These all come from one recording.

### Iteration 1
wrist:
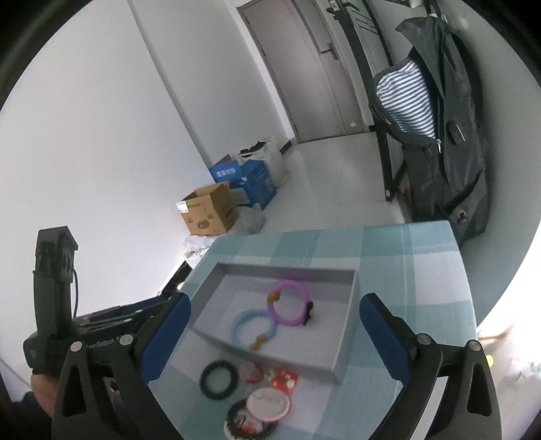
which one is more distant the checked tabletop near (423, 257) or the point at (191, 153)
The point at (191, 153) is deeper.


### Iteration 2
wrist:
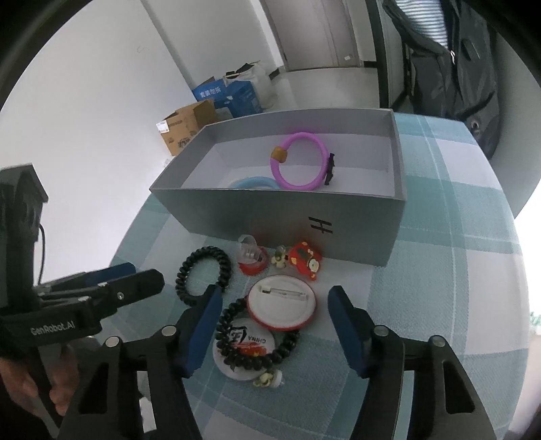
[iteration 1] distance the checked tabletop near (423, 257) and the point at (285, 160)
Roughly 78.8 inches.


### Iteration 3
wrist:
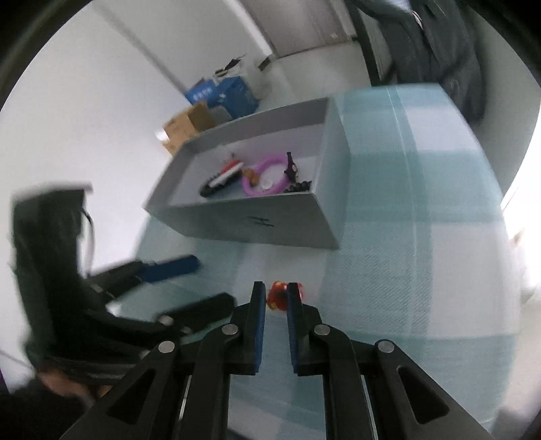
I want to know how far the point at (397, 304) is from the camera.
I'd say 4.2 inches.

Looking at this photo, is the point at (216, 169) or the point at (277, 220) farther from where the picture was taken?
The point at (216, 169), by depth.

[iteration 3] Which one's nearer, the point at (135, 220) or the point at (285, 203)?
Closer: the point at (285, 203)

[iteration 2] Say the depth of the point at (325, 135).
Estimated at 6.3 inches.


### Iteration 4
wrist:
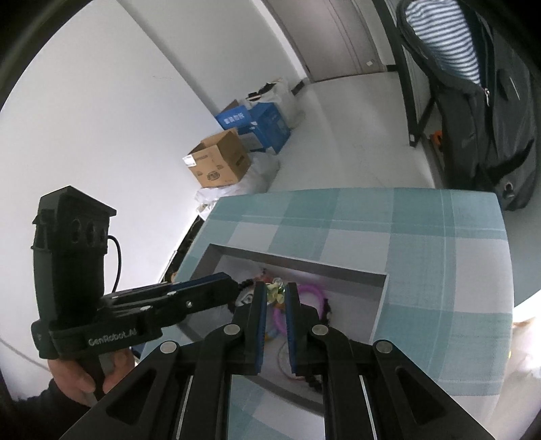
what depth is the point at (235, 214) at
The point at (235, 214) sits about 13.1 inches away.

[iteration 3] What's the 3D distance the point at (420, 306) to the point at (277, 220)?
The distance is about 4.1 inches.

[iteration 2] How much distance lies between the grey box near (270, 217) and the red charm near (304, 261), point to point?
My estimate is 1.3 inches.

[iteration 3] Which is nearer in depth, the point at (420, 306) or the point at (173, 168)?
The point at (420, 306) is in front.

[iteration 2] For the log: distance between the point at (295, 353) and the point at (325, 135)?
6.5 inches or so.

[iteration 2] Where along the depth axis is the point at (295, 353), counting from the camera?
4.3 inches from the camera.

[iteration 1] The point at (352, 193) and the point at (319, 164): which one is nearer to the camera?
It's the point at (352, 193).

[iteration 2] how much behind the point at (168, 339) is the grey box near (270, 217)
Looks like 2.2 inches.

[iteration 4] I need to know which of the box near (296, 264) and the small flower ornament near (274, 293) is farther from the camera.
The small flower ornament is further away.

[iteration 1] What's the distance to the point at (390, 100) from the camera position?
9.1 inches, roughly.

